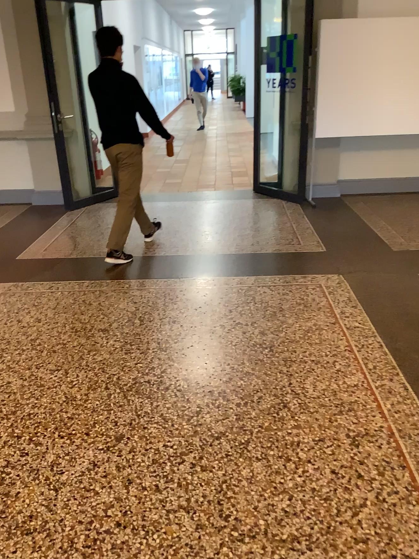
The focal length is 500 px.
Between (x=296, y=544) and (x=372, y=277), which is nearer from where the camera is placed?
(x=296, y=544)

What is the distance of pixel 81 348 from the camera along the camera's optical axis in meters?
2.94

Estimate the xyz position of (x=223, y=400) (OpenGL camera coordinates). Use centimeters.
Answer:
(7, -59, -244)

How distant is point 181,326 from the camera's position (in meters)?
3.15

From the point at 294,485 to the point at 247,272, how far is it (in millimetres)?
2198

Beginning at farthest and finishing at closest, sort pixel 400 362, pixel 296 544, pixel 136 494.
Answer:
pixel 400 362
pixel 136 494
pixel 296 544

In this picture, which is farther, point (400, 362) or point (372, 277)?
point (372, 277)

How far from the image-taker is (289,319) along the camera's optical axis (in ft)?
10.5

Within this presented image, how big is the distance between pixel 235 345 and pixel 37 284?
1.81 m

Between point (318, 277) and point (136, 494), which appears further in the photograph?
point (318, 277)

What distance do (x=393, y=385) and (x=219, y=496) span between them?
1102 millimetres

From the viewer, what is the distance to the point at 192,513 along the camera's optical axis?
1.81m

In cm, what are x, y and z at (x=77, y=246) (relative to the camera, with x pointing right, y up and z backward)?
(-124, 31, -470)

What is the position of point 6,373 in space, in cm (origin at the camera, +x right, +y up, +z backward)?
(-110, -51, -271)

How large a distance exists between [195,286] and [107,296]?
0.64 m

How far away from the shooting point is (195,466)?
2.03m

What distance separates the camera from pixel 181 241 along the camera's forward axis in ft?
15.3

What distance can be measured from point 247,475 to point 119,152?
2.87 metres

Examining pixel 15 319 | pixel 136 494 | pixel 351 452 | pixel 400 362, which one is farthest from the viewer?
pixel 15 319

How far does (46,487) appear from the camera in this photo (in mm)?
1952

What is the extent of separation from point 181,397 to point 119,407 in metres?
0.30

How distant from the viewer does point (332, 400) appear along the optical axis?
2.41m

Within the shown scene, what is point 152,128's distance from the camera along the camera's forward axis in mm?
4038
